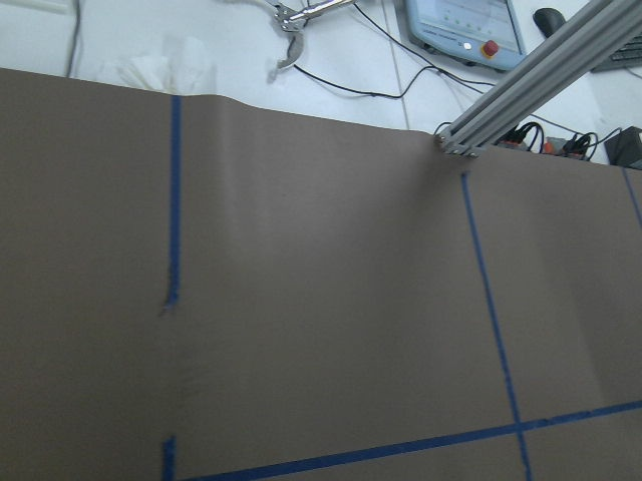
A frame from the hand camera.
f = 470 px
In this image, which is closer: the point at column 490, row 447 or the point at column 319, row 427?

point at column 319, row 427

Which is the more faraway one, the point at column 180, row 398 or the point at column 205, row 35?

point at column 205, row 35

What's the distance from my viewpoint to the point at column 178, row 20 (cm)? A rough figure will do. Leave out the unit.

69

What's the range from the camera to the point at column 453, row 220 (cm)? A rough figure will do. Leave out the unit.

63

